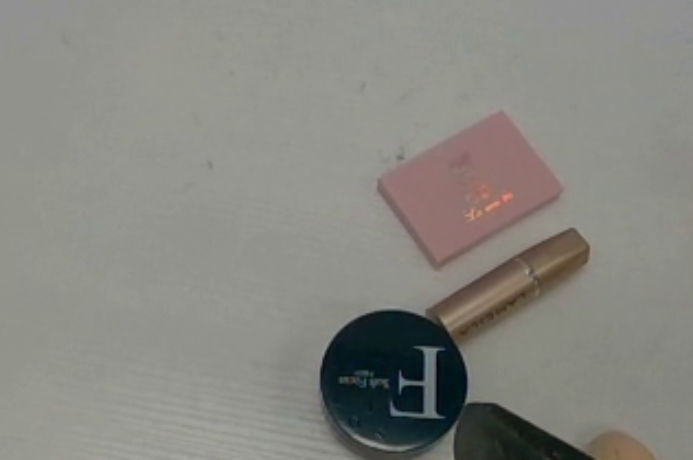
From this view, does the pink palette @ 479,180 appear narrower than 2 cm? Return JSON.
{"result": false}
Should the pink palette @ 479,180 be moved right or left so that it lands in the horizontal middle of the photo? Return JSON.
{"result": "left"}
